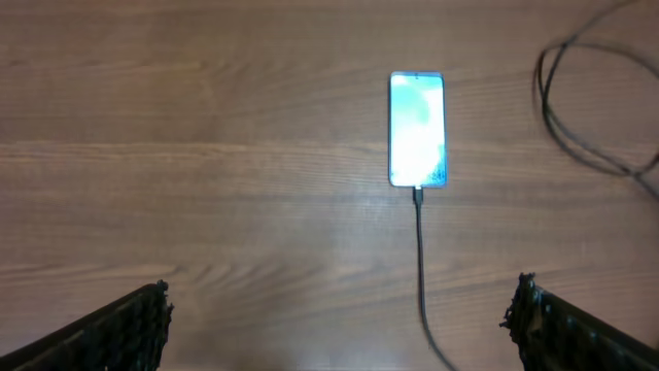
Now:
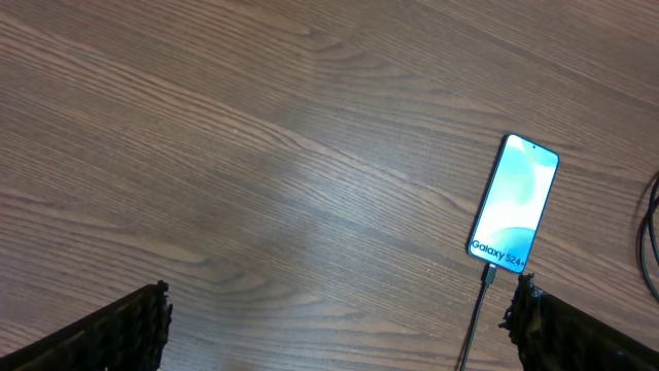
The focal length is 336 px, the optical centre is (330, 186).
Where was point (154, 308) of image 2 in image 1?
on the gripper
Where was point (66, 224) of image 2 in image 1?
[64, 277]
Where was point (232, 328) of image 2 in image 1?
[216, 314]
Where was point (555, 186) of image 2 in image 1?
[450, 102]
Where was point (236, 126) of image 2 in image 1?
[168, 156]
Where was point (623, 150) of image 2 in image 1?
[501, 51]
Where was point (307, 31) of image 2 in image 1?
[199, 65]
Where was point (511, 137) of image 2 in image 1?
[394, 78]
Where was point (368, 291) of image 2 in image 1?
[318, 246]
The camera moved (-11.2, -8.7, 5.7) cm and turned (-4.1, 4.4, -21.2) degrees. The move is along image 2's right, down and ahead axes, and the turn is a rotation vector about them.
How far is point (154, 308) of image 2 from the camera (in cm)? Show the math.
Match in image 1: it moves with the camera, so can't triangulate
Depth by eye ~ 8.7 cm
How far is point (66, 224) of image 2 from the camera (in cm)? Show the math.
Match in image 1: (64, 277)
Lens distortion: small
Corrected for the turn = (64, 277) rotated by (4.1, -4.4, 21.2) degrees = (10, 145)
Shift in y = 145 - 224 = -79 px
Pixels from centre = 145 - 186 = -41 px
Depth = (focal length * move down - pixels from centre * move ahead) / shift = (336 * (-8.7) - (-41) * 5.7) / (-79) = (-2923.2 - (-233.7)) / (-79) = -2689.5 / (-79) = 34.0 cm
